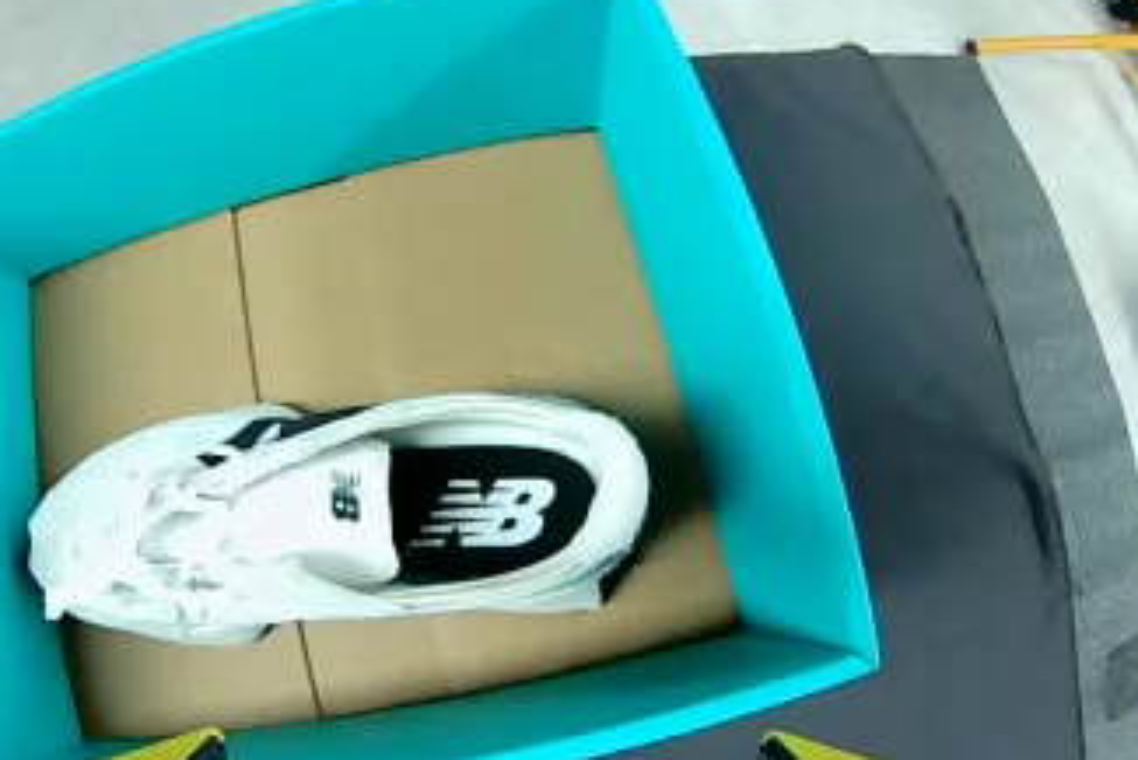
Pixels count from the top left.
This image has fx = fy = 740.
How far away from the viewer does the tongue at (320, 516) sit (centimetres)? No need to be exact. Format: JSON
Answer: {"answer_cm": 26}
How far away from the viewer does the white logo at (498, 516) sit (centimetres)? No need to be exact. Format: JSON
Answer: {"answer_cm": 31}
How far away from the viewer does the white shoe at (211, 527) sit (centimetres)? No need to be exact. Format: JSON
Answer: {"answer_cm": 27}
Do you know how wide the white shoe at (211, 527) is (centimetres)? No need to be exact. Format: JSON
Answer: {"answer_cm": 7}
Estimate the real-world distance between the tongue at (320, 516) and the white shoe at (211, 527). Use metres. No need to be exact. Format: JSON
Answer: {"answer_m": 0.05}
